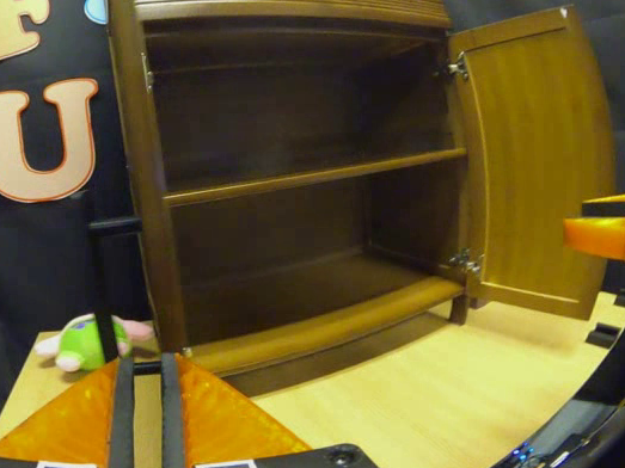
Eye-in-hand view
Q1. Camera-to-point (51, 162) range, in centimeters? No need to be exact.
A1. 69 cm

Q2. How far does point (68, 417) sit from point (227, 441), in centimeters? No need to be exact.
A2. 5 cm

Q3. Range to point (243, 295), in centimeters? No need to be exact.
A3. 77 cm

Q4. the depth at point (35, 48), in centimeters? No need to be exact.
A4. 60 cm

